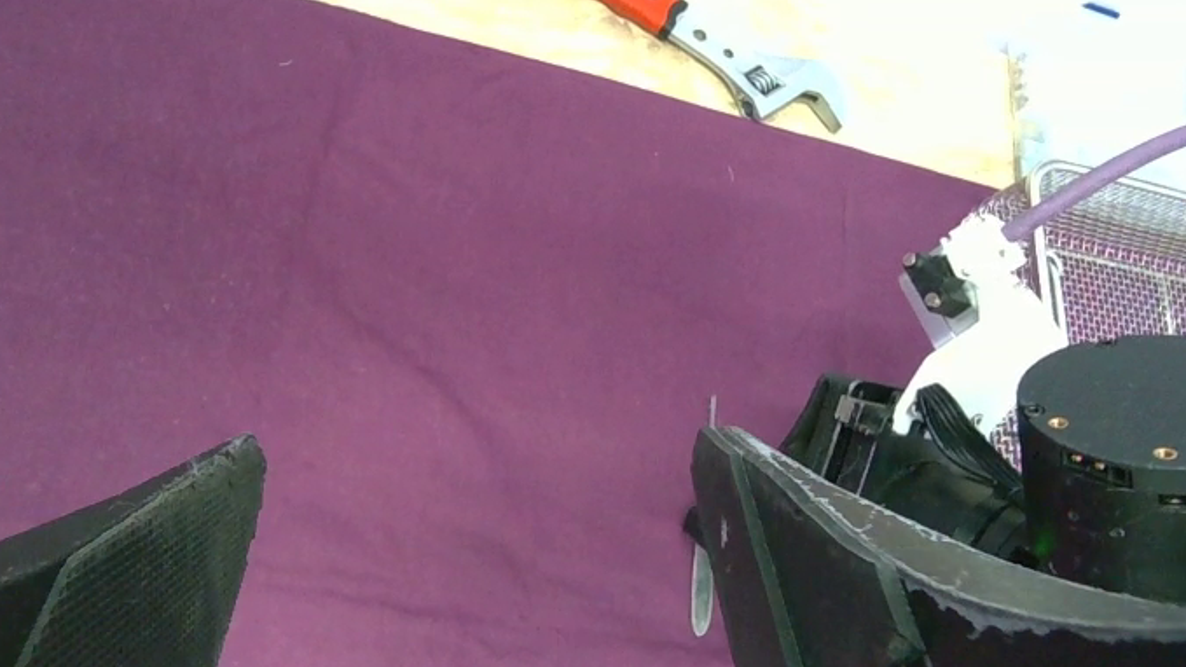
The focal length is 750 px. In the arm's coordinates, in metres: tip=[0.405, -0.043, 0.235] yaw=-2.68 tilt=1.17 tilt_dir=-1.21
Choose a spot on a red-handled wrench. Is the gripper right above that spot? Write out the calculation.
Red-handled wrench: at (767, 79)
Where the gripper would land: (402, 512)
Offset right in the picture ≈ 0.204 m
Offset up in the picture ≈ 0.258 m
Picture right, in the arm's axes = (cos(yaw), sin(yaw)) = (cos(-2.68), sin(-2.68)) = (-0.895, -0.445)
Picture up, in the arm's axes = (-sin(yaw), cos(yaw)) = (0.445, -0.895)
Move = offset right × picture right + offset up × picture up = 0.204 × (-0.895, -0.445) + 0.258 × (0.445, -0.895) = (-0.068, -0.322) m
New position = tip + move = (0.405, -0.043) + (-0.068, -0.322) = (0.337, -0.365) m
Length of the move = √((-0.068)² + (-0.322)²) = 0.329 m
Lined up (within 0.02 m)? 0.329 ≥ 0.02, so no
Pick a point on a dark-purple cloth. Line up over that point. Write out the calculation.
Dark-purple cloth: at (193, 210)
Where the gripper would land: (402, 512)
Offset right in the picture ≈ -0.110 m
Offset up in the picture ≈ 0.138 m
Picture right, in the arm's axes = (cos(yaw), sin(yaw)) = (cos(-2.68), sin(-2.68)) = (-0.895, -0.445)
Picture up, in the arm's axes = (-sin(yaw), cos(yaw)) = (0.445, -0.895)
Move = offset right × picture right + offset up × picture up = -0.110 × (-0.895, -0.445) + 0.138 × (0.445, -0.895) = (0.160, -0.075) m
New position = tip + move = (0.405, -0.043) + (0.160, -0.075) = (0.565, -0.118) m
Length of the move = √(0.160² + (-0.075)²) = 0.177 m
Lined up before the move (within 0.02 m)? 0.177 ≥ 0.02, so no
